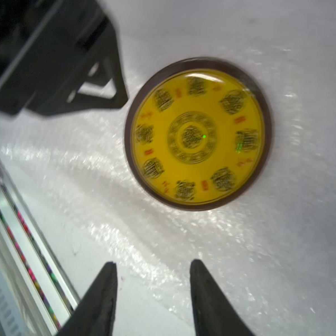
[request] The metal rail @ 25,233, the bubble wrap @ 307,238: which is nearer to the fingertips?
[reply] the bubble wrap
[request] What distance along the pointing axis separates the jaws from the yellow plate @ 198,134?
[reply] 145 mm
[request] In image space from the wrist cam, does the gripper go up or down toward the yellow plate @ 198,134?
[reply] up
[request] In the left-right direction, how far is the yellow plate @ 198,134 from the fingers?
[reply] right 51 mm
